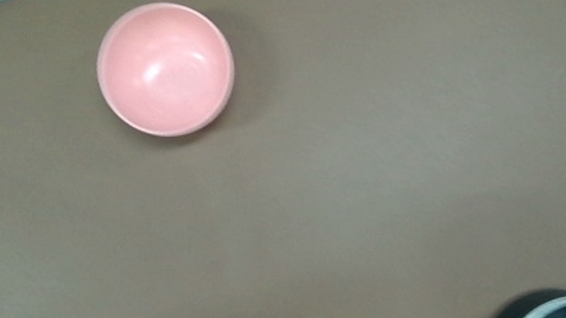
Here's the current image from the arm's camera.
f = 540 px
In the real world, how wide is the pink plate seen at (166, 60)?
Looks like 0.143 m.
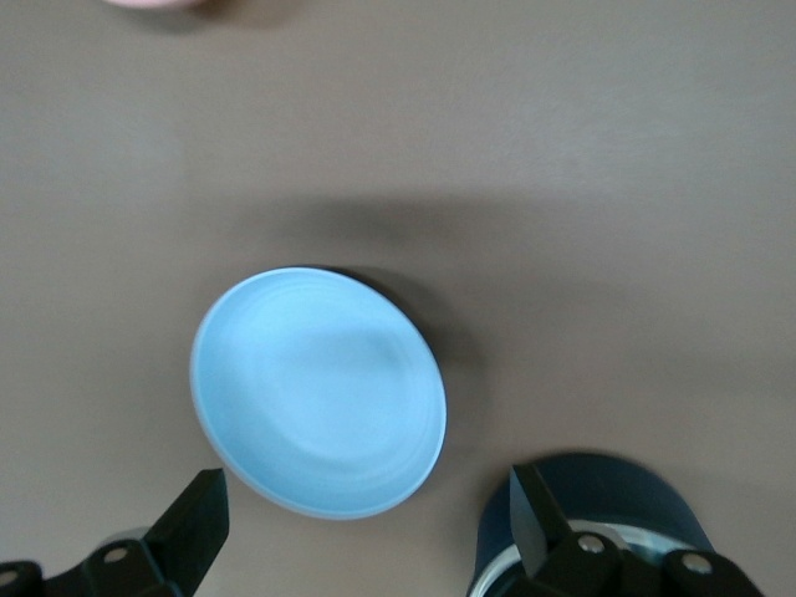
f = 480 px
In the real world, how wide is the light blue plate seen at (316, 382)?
Looks like 0.197 m.
